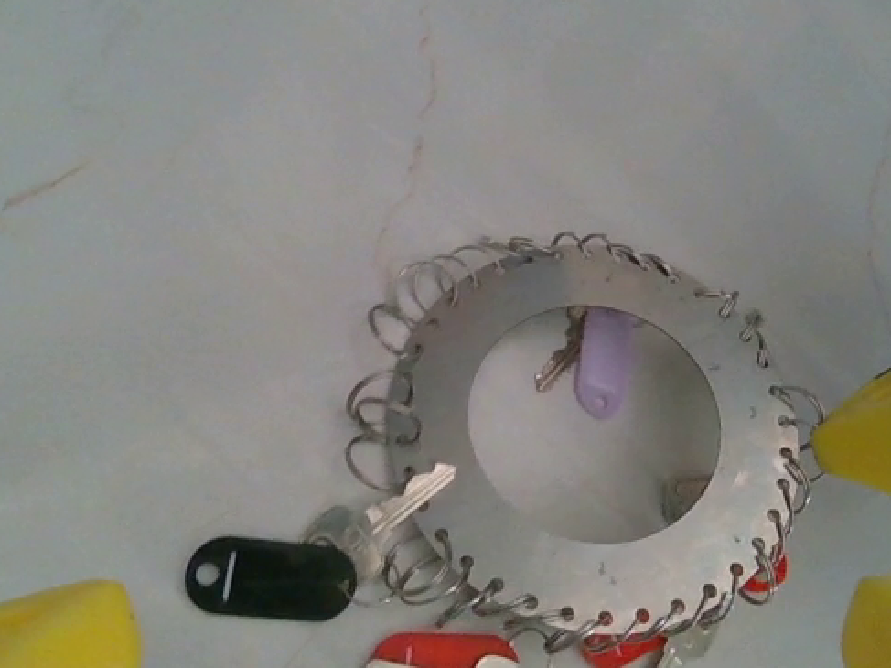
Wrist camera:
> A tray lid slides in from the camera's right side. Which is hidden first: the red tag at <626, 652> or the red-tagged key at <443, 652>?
the red tag
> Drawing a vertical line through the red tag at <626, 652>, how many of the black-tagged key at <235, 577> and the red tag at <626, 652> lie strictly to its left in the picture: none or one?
one
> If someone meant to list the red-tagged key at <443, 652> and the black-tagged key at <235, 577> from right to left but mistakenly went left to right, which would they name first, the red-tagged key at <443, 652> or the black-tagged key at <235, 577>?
the black-tagged key
